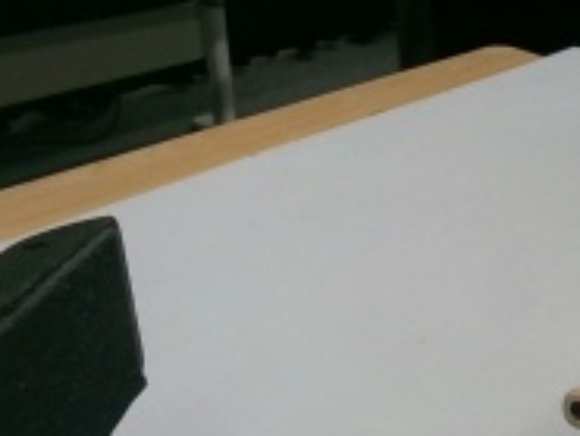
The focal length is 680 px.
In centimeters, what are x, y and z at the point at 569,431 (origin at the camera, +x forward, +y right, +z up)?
(25.6, 11.2, -8.6)

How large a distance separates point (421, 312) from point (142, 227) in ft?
0.57

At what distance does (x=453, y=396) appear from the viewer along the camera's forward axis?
278mm

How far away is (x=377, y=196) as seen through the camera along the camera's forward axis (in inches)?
16.98

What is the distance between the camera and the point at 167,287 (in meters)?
0.36

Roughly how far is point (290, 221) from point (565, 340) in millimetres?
176

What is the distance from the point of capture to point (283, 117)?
58.8cm

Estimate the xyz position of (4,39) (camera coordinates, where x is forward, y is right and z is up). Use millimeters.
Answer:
(1707, -626, 397)

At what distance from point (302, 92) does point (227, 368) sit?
206.6 cm

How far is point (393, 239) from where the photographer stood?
385 millimetres

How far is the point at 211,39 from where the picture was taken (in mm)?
1887

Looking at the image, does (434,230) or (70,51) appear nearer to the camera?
(434,230)

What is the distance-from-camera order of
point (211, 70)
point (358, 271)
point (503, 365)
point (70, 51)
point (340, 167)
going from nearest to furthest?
point (503, 365) < point (358, 271) < point (340, 167) < point (70, 51) < point (211, 70)

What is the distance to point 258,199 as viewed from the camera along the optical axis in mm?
436

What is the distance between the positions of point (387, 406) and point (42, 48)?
63.31 inches

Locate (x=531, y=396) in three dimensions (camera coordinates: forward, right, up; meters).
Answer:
(0.274, 0.103, -0.076)

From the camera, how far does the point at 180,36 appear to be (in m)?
1.89

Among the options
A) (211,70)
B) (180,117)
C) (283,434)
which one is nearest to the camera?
(283,434)

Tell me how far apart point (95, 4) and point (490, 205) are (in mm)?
1912

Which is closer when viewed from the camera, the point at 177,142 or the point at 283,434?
the point at 283,434

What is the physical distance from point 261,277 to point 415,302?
0.269 feet

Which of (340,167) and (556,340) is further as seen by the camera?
(340,167)

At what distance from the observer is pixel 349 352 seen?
307 millimetres
